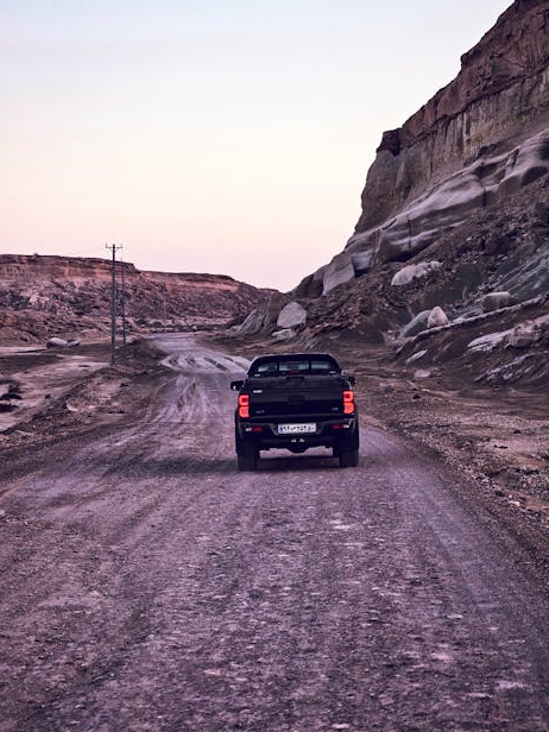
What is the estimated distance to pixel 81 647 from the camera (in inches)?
222

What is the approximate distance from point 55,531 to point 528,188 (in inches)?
1994

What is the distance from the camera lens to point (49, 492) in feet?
40.0

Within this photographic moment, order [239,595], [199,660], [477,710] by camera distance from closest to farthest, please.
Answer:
[477,710] < [199,660] < [239,595]

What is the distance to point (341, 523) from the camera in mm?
9569

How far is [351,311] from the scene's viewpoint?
59239 millimetres

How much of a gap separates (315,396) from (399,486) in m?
2.59

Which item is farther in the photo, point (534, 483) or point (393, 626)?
point (534, 483)

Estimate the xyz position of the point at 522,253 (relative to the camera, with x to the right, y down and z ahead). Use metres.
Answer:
(14.10, -6.39, 47.49)

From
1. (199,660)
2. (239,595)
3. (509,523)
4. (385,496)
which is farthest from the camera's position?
(385,496)

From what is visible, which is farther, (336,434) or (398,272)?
(398,272)

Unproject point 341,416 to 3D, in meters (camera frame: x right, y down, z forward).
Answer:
(1.12, 0.85, 14.01)

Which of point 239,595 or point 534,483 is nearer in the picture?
point 239,595

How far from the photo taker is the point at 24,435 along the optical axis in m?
21.2

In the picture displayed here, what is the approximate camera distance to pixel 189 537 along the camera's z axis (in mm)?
8999

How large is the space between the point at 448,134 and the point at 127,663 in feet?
245

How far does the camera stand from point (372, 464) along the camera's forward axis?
1461 centimetres

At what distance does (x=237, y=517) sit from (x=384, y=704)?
5552 millimetres

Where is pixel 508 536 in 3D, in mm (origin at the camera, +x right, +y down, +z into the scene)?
(2438, 1780, 8749)

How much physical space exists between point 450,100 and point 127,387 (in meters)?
49.2

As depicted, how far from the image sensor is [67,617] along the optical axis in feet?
20.6

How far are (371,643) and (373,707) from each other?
1.01 metres

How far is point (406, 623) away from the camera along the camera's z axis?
6.05 metres
